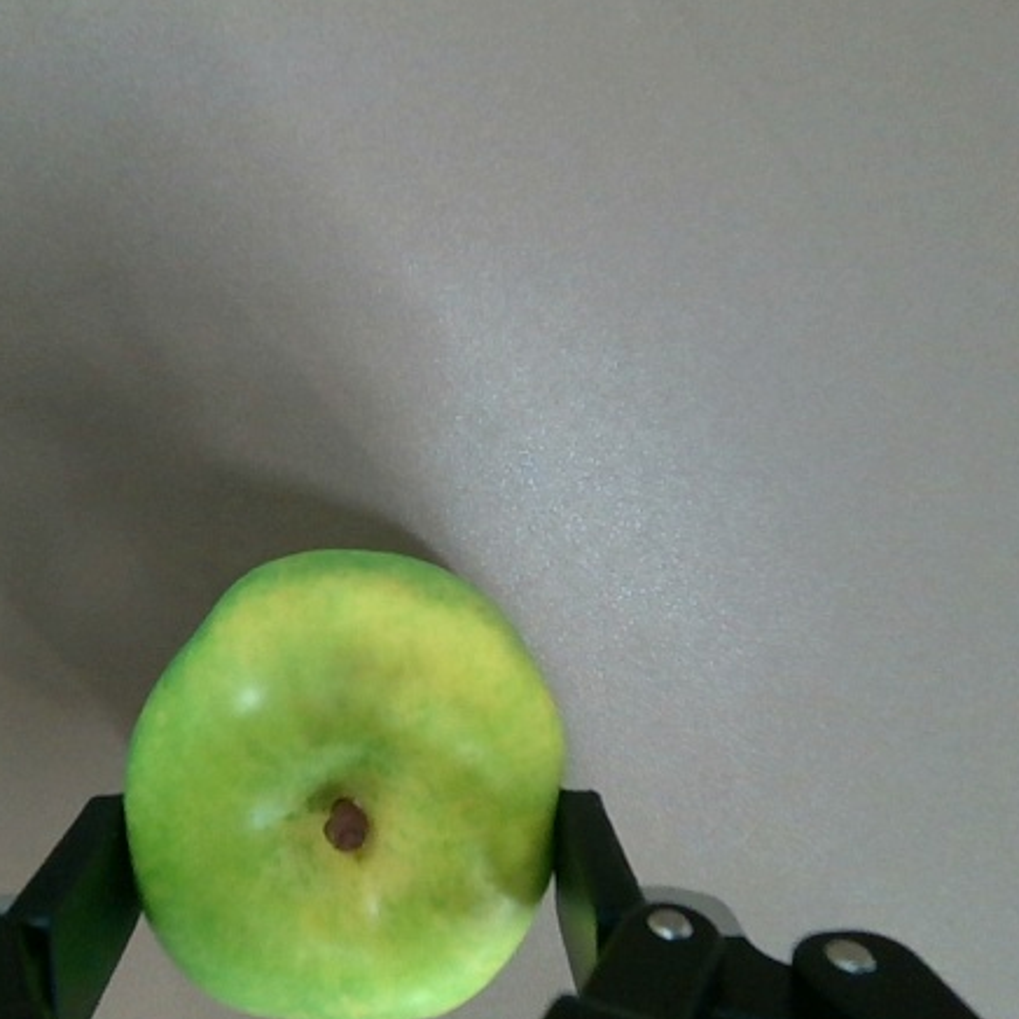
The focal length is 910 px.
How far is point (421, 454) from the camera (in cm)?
19.2
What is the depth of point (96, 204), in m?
0.184
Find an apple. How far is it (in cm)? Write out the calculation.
Location: (349, 739)
Edge pixels: (127, 764), (552, 811)
Span in the image = √((552 - 127)² + (811 - 764)²) = 428 px
Physical span ≈ 6.7 cm
Depth = focal length · physical span / span in the image = 910 · 6.7 / 428 = 14.2 cm
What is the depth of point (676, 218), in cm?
19.0
